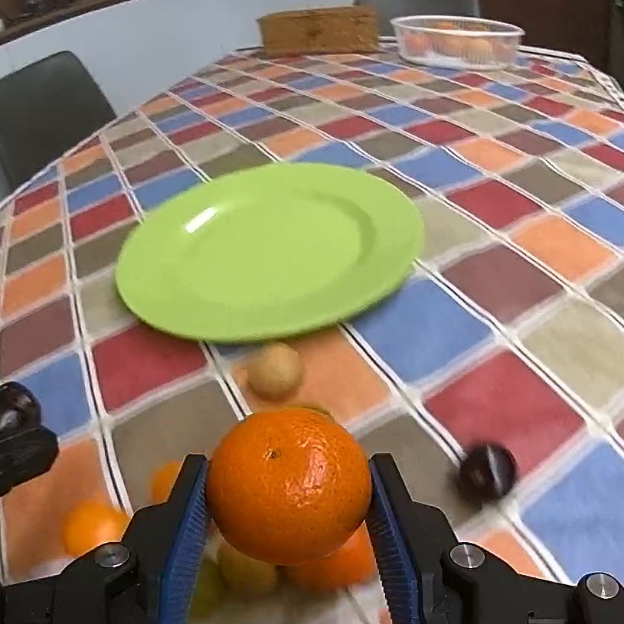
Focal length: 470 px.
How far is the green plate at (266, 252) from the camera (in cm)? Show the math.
Actual span ≈ 21.4 cm
Opposite edges: (118, 286), (420, 218)
Apparent span = sqrt((420 - 118)^2 + (286 - 218)^2) = 310 px
Distance from the camera = focal length * actual span / apparent span = 470 * 21.4 / 310 = 32.4 cm
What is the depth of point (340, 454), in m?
0.102
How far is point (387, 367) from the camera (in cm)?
24.9
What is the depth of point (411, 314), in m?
0.276
